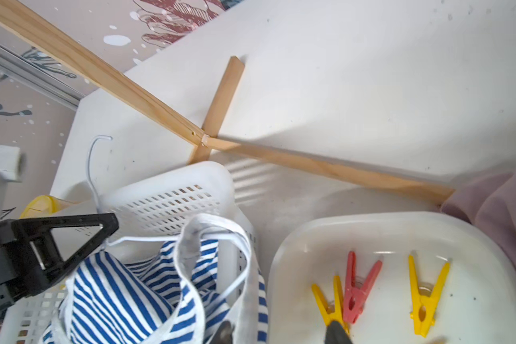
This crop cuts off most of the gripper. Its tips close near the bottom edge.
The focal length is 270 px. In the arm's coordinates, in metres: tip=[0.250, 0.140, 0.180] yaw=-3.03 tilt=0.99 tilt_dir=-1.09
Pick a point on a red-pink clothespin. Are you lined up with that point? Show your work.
Red-pink clothespin: at (356, 295)
Where the gripper would land, going straight down: (371, 323)
Error right in the picture ≈ -0.010 m
Error up in the picture ≈ 0.020 m
Picture right, in the arm's axes = (cos(yaw), sin(yaw)) = (cos(-3.03), sin(-3.03)) = (-0.994, -0.111)
Picture up, in the arm's axes = (-sin(yaw), cos(yaw)) = (0.111, -0.994)
Move = error right · picture right + error up · picture up = -0.010 · (-0.994, -0.111) + 0.020 · (0.111, -0.994) = (0.012, -0.019) m
Target = tip + move = (0.250, 0.140) + (0.012, -0.019) = (0.262, 0.121) m
Distance to move = √(0.012² + (-0.019)²) = 0.022 m
Lined up (within 0.02 m)? 0.022 ≥ 0.02, so no
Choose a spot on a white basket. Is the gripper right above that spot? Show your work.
White basket: at (154, 204)
Where the gripper would land, going straight down: (371, 323)
Error right in the picture ≈ -0.205 m
Error up in the picture ≈ 0.108 m
Picture right, in the arm's axes = (cos(yaw), sin(yaw)) = (cos(-3.03), sin(-3.03)) = (-0.994, -0.111)
Picture up, in the arm's axes = (-sin(yaw), cos(yaw)) = (0.111, -0.994)
Move = error right · picture right + error up · picture up = -0.205 · (-0.994, -0.111) + 0.108 · (0.111, -0.994) = (0.216, -0.085) m
Target = tip + move = (0.250, 0.140) + (0.216, -0.085) = (0.466, 0.055) m
Distance to move = √(0.216² + (-0.085)²) = 0.232 m
Lined up (within 0.02 m)? 0.232 ≥ 0.02, so no
